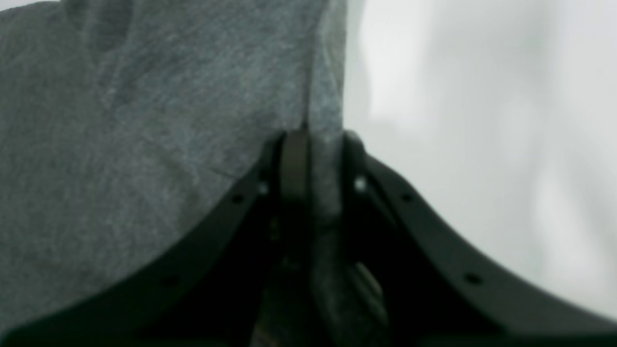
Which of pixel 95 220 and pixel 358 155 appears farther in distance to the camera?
pixel 95 220

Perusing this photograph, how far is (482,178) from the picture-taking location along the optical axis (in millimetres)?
125

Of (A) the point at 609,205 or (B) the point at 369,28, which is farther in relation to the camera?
(B) the point at 369,28

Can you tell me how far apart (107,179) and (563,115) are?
0.188 m

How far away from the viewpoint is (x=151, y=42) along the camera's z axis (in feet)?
0.466

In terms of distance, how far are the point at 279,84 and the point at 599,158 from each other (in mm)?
126

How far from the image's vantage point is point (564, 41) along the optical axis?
12.0 centimetres

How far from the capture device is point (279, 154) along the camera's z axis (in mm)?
98

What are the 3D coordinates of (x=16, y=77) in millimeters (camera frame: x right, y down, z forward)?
(-148, -49, 162)

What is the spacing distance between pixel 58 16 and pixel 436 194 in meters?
0.204

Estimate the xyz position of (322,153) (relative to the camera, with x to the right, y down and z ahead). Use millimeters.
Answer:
(5, -7, 104)

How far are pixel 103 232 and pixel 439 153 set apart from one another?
0.473 feet

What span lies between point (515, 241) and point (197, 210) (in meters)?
0.123

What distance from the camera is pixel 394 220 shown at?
7.4 cm

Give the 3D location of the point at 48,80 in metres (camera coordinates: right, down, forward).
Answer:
(-0.127, -0.046, 0.156)

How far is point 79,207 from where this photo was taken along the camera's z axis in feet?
0.448

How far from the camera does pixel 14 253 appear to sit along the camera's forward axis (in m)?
0.140

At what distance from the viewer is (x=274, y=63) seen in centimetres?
12.7

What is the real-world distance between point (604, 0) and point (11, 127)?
271mm

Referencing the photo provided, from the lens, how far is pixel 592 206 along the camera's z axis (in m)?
0.110
